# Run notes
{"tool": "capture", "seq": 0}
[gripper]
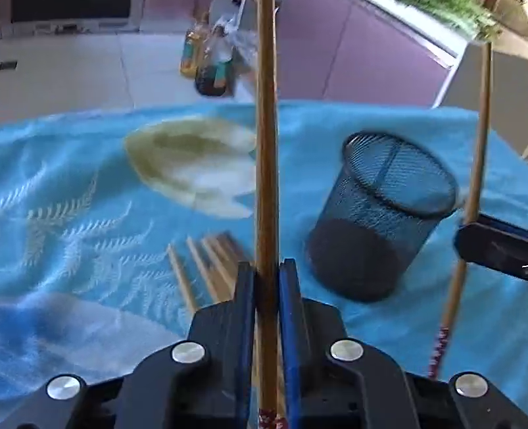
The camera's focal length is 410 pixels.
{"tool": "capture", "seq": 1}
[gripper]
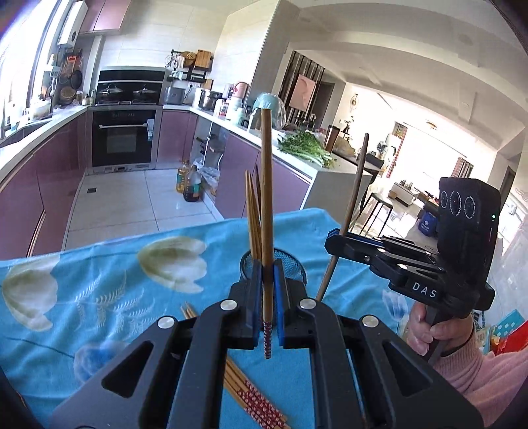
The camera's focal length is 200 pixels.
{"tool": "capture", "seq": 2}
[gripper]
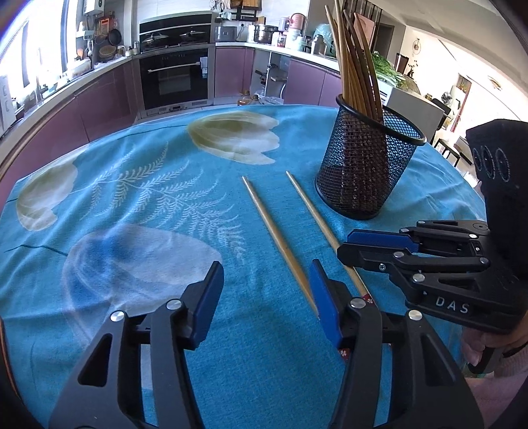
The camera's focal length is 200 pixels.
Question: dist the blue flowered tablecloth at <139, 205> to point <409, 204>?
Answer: About 302 mm.

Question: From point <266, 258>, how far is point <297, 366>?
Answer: Estimated: 81 mm.

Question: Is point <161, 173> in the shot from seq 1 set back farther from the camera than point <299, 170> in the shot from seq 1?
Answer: Yep.

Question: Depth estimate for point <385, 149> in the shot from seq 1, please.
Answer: It's 5318 mm away.

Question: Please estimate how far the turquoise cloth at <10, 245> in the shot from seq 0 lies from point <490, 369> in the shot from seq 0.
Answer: Best guess: 369 mm.

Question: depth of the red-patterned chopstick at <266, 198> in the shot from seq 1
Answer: The depth is 111 mm.

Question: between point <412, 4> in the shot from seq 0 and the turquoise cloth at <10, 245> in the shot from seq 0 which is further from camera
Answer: Probably point <412, 4> in the shot from seq 0.

